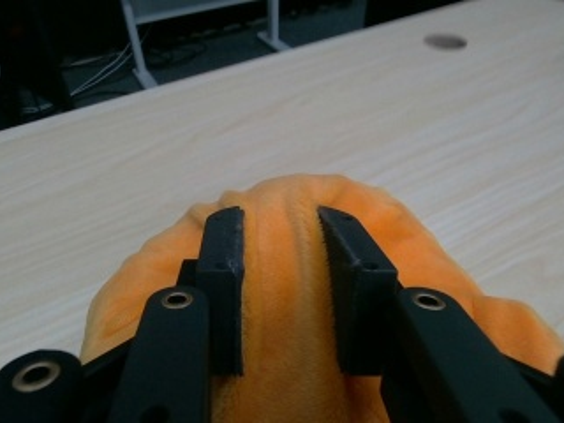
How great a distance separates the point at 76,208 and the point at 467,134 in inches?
12.75

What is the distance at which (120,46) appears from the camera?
2014 millimetres

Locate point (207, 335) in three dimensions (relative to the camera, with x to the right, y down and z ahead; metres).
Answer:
(-0.012, 0.020, 0.059)

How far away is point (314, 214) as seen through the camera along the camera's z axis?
0.376 ft

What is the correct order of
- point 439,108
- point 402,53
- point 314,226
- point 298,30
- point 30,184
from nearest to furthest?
point 314,226 → point 30,184 → point 439,108 → point 402,53 → point 298,30

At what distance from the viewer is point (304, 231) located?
0.10 metres

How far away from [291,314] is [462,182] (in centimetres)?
25.1

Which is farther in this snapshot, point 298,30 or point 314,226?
point 298,30

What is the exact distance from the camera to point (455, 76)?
0.42 metres

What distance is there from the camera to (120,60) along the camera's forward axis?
1905 mm

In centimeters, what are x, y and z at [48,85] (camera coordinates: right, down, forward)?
(-85.3, -46.2, 131.6)

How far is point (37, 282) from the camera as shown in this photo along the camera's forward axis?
8.78 inches

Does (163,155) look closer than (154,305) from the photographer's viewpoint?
No

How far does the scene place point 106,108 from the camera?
0.37 metres

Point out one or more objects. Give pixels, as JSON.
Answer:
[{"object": "orange plush", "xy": [408, 252]}]

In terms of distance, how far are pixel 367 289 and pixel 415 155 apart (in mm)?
265

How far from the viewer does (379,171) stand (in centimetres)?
30.4

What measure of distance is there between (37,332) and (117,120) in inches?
8.66
